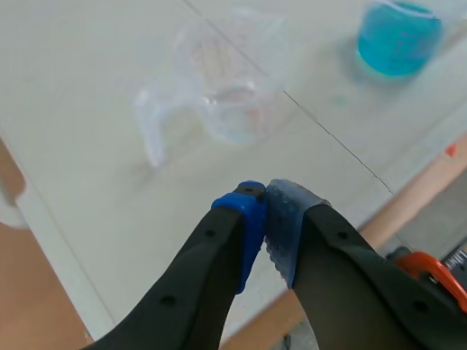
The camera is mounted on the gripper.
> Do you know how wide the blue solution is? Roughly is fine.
3 inches.
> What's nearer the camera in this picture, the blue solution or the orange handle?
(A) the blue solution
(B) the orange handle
A
